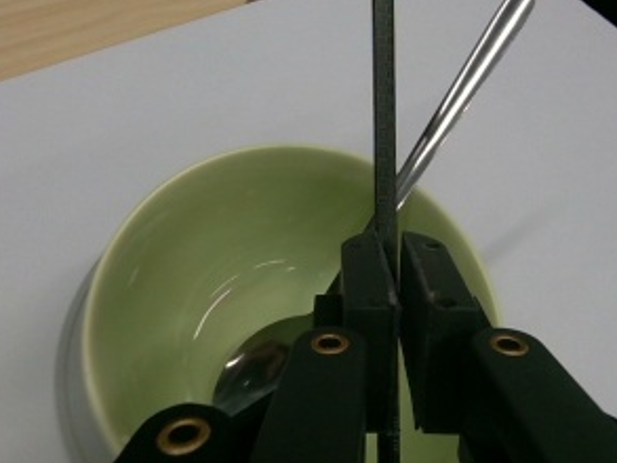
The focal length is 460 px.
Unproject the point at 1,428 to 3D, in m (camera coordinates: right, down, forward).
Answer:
(-0.108, 0.070, 0.170)

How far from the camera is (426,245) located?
3.87 inches

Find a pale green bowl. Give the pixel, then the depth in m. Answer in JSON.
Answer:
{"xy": [207, 249], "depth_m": 0.173}

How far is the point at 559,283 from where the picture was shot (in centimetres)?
23.4

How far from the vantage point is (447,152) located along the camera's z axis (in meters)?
0.267

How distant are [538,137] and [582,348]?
0.139 metres

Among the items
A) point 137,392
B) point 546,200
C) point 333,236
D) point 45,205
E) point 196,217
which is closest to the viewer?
point 137,392

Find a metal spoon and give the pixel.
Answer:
(255, 365)

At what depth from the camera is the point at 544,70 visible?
1.054 feet

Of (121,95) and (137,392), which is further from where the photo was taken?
(121,95)

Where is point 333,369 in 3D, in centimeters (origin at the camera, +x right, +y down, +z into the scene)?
(0.4, 2.0, 6.5)

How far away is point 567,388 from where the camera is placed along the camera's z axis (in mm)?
58

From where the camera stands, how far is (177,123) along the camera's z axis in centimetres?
24.9

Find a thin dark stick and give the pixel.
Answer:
(384, 114)

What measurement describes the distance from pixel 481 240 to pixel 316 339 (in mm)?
192

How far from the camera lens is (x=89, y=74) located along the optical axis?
25.6 centimetres

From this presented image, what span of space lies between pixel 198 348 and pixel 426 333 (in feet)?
0.405

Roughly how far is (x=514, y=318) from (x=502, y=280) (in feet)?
0.068

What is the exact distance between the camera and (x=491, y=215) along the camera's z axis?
0.249 m
